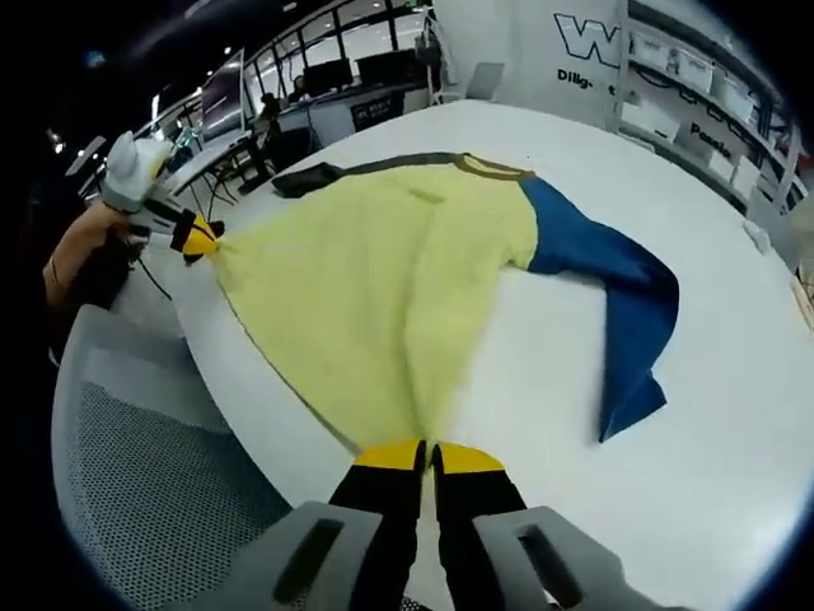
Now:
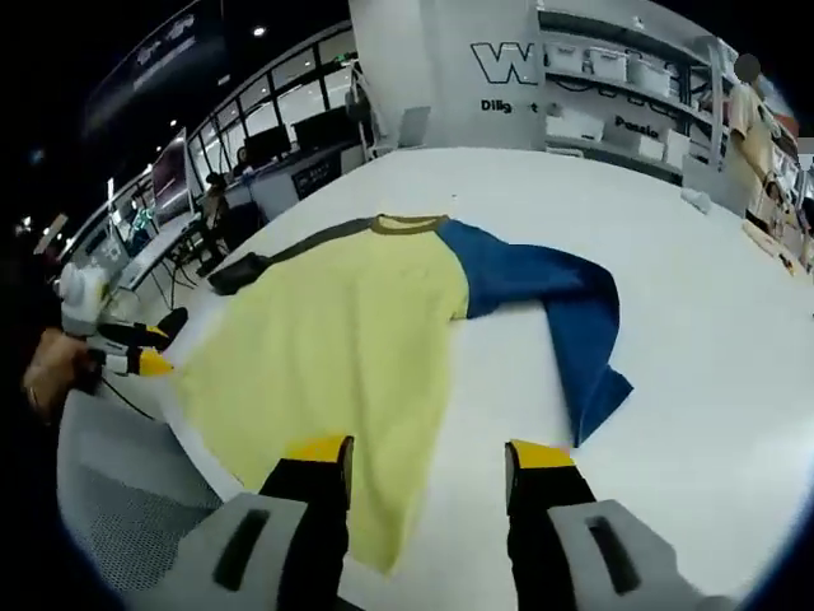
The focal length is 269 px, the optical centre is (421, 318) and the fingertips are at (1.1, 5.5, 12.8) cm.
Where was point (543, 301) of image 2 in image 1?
[606, 283]
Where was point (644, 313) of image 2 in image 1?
[693, 329]
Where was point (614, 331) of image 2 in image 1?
[666, 338]
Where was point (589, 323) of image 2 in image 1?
[644, 321]
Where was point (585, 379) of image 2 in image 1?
[627, 376]
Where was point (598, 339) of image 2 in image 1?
[649, 340]
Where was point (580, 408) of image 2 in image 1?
[614, 402]
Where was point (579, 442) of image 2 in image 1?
[604, 437]
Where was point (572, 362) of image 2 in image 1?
[619, 353]
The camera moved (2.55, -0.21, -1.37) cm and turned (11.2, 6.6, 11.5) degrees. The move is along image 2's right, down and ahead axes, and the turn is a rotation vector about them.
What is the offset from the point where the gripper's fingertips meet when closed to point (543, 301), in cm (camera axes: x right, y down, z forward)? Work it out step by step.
Match in image 1: (606, 283)
Lens distortion: too large to triangulate
Estimated depth ≈ 25.8 cm
Right of the camera ≈ 12.7 cm
Down from the camera ≈ -1.9 cm
From the fingertips = (right, down, depth) − fingertips = (12.7, -1.9, 25.8) − (1.1, 5.5, 12.8) = (11.6, -7.4, 13.0) cm
Between the fingers? no
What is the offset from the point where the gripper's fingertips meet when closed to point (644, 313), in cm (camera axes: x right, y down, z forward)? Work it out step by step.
Match in image 1: (693, 329)
Lens distortion: too large to triangulate
Estimated depth ≈ 22.4 cm
Right of the camera ≈ 24.9 cm
Down from the camera ≈ -0.6 cm
From the fingertips = (right, down, depth) − fingertips = (24.9, -0.6, 22.4) − (1.1, 5.5, 12.8) = (23.8, -6.1, 9.6) cm
Between the fingers? no
